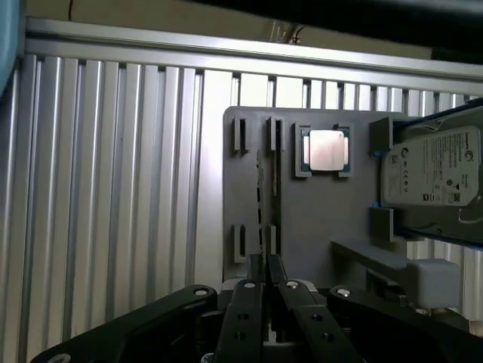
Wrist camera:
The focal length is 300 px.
Question: I'm curious how wide the square silver processor is. Answer in inches.
Answer: A grasp on the square silver processor requires a jaw opening of about 1.9in.

